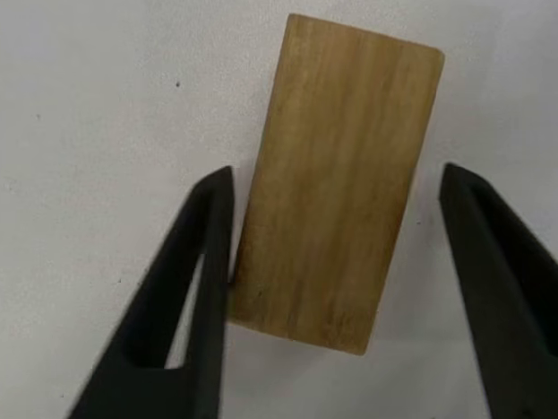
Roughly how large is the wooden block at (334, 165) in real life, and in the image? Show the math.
Real size ≈ 5.8 cm
Edges: (291, 337), (368, 31)
Size in pixels = √((368 − 291)² + (337 − 31)²) = 316 px
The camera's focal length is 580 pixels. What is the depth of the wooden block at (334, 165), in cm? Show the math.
Distance from the camera = focal length × real size ÷ size in pixels = 580 × 5.8 ÷ 316 = 10.6 cm
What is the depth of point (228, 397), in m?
0.146
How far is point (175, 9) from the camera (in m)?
0.130
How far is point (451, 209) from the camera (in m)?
0.126
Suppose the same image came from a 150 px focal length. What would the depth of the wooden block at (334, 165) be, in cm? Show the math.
Distance from the camera = focal length × real size ÷ size in pixels = 150 × 5.8 ÷ 316 = 2.8 cm
